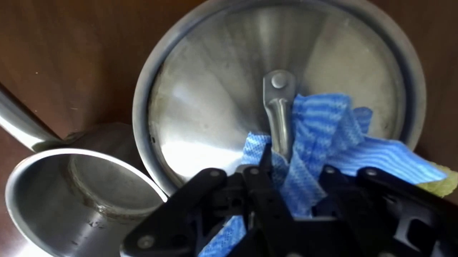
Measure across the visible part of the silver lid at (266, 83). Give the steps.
Actual size: about 18.6 cm
Endpoints: (132, 108), (417, 55)
Size in pixels = sqrt((417 - 132)^2 + (108 - 55)^2) = 290 px
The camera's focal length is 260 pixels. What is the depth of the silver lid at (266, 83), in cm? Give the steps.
Depth = focal length * actual size / size in pixels = 260 * 18.6 / 290 = 16.7 cm
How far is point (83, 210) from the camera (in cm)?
31.0
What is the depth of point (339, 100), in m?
0.145
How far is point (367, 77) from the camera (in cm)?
16.8
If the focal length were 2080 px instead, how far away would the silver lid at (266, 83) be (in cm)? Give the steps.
Depth = focal length * actual size / size in pixels = 2080 * 18.6 / 290 = 133.4 cm
